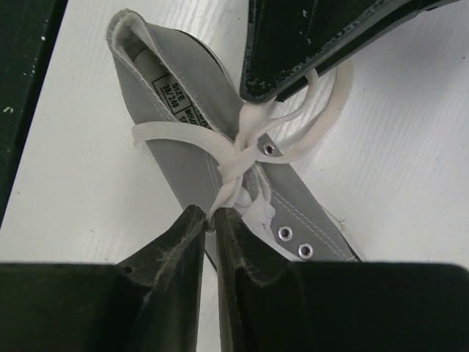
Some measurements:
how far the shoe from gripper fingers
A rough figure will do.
2 cm.

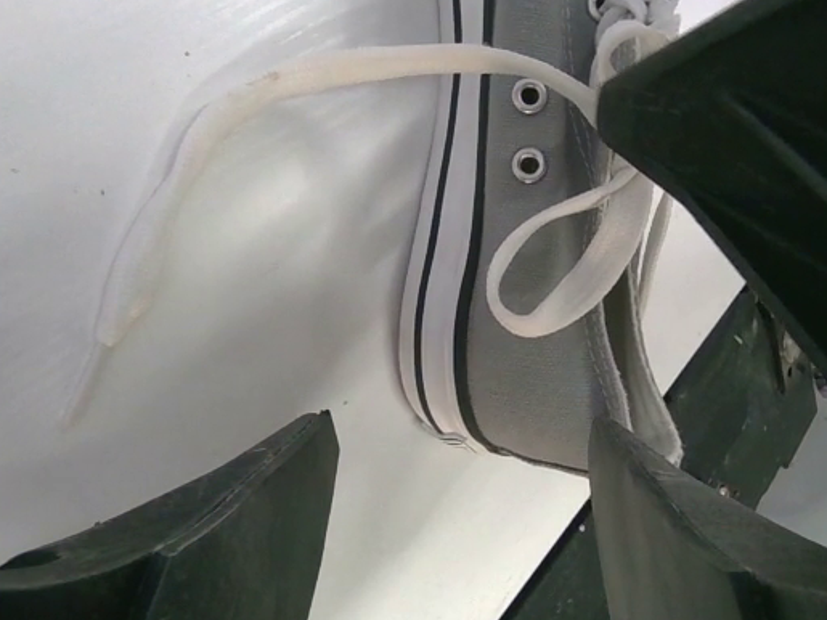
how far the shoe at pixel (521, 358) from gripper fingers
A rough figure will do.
4 cm.

